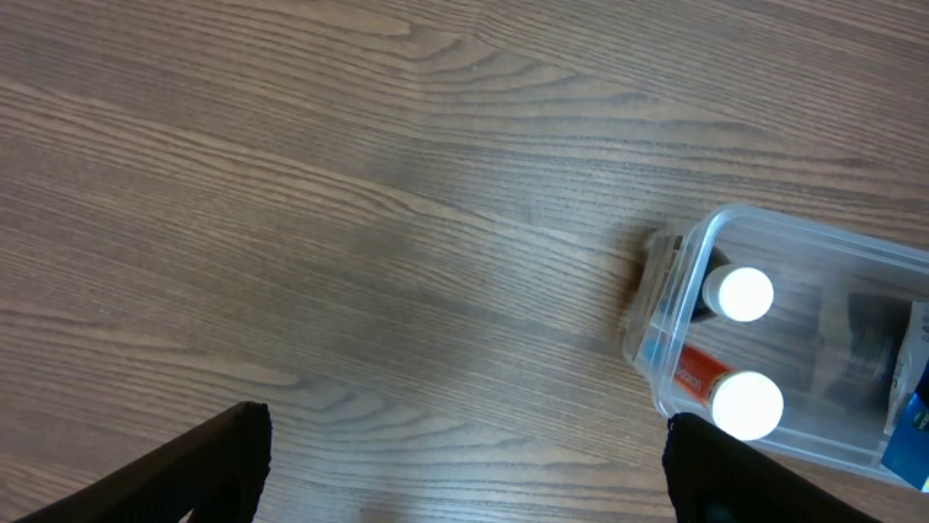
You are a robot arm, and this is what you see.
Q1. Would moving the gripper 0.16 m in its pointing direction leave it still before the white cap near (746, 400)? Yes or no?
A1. No.

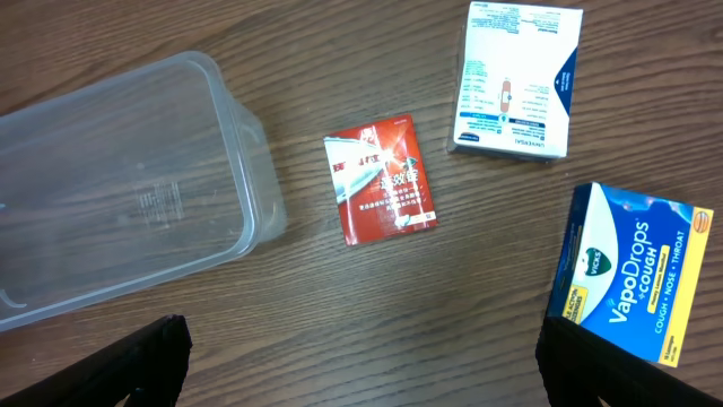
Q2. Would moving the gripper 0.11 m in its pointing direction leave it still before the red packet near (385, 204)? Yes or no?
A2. Yes.

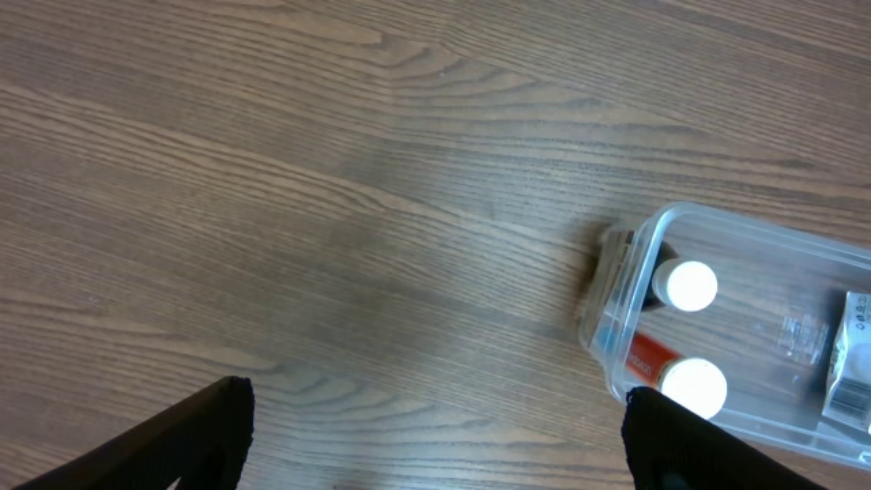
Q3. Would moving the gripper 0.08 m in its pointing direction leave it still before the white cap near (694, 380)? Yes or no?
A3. Yes.

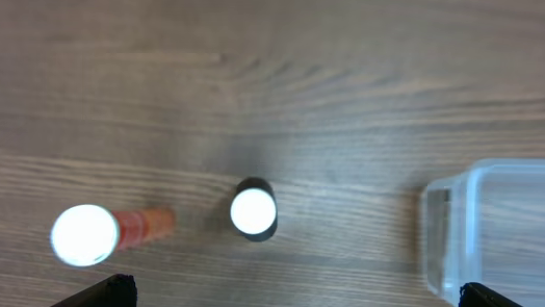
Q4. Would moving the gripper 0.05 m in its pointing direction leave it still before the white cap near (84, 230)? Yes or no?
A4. Yes.

